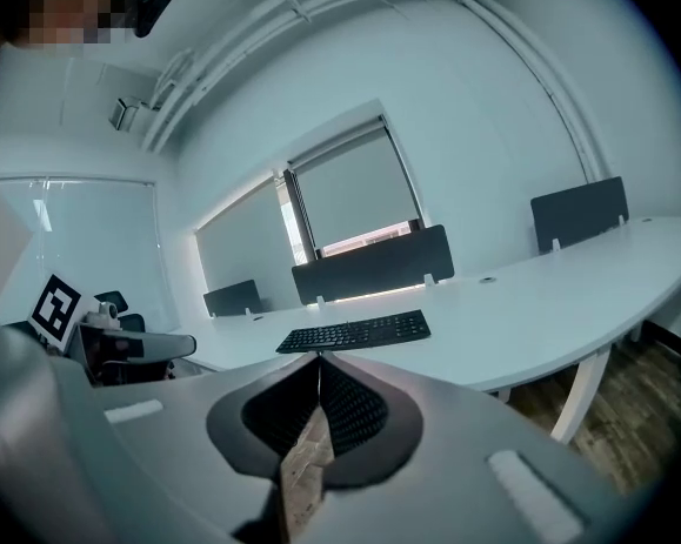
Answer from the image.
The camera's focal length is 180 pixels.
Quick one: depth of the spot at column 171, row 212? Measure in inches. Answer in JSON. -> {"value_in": 53.4}
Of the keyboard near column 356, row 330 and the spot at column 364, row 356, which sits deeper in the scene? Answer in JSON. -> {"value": "keyboard near column 356, row 330"}
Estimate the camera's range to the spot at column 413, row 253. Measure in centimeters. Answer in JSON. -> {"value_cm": 74.4}
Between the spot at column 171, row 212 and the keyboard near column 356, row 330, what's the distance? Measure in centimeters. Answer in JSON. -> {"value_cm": 217.3}
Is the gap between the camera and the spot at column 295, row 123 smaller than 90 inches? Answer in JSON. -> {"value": true}
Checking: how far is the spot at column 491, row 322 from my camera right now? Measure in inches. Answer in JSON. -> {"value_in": 13.4}
